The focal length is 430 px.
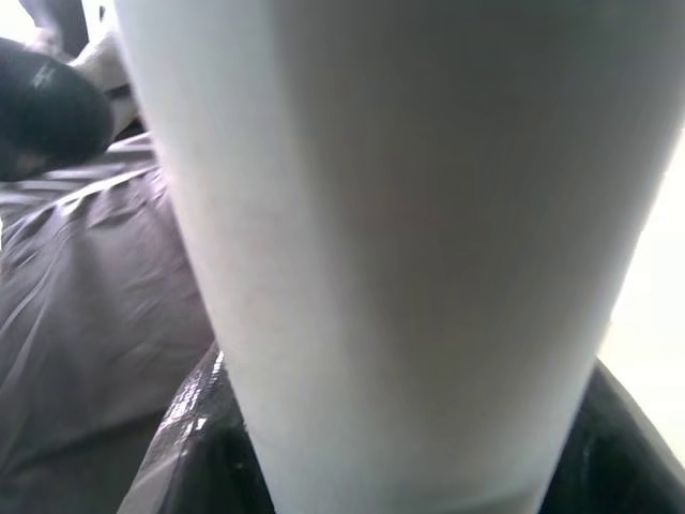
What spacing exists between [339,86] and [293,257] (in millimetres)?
20

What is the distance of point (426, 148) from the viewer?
0.043m

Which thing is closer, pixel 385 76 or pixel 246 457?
pixel 385 76

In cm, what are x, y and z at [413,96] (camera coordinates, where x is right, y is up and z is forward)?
(0.7, 1.5, 4.2)

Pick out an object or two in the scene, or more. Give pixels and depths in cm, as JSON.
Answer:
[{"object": "leg", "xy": [375, 246], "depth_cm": 4.8}]

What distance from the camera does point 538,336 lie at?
5.5cm

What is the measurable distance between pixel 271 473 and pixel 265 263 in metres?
0.031

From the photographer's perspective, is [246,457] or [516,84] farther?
[246,457]

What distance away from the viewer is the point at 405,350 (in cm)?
5.4

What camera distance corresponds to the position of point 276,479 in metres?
0.061

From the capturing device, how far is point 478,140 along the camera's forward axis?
43 mm

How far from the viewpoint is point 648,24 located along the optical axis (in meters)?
0.043

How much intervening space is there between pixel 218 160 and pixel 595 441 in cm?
6.5

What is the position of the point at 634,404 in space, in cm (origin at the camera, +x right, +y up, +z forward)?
(4.3, -2.2, 6.3)

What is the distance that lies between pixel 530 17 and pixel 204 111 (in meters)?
0.035

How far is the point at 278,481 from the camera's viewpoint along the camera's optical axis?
0.061m

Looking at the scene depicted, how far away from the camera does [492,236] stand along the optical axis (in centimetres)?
4.7
